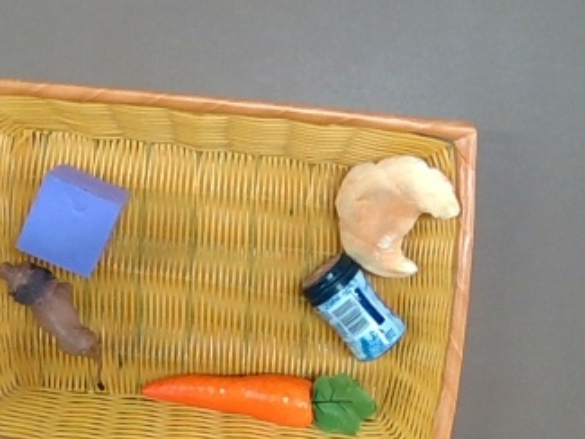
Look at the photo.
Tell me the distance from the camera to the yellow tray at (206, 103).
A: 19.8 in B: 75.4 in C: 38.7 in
A
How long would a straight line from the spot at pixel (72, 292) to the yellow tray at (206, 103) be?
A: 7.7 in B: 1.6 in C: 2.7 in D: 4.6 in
A
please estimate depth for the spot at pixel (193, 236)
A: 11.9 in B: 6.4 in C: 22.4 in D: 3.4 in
C
